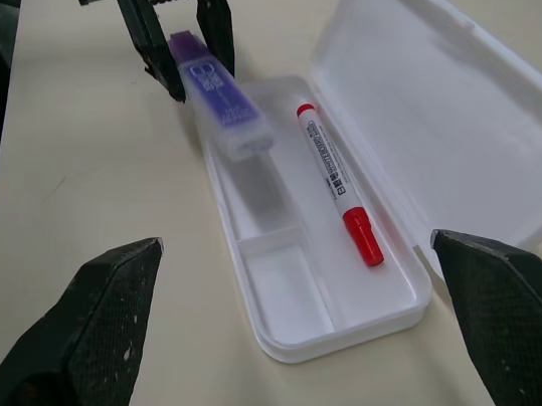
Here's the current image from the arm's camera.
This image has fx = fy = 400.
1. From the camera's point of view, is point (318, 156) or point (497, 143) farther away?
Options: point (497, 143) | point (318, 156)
point (318, 156)
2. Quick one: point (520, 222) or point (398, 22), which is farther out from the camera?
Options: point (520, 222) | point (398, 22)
point (398, 22)
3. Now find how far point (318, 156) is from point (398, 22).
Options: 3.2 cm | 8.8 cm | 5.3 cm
8.8 cm
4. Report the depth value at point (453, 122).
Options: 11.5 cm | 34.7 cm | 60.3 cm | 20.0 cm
20.0 cm
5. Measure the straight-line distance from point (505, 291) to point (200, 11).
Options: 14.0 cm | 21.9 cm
21.9 cm
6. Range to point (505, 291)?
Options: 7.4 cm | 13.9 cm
7.4 cm
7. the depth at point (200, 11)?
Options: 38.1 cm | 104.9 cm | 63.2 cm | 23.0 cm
23.0 cm
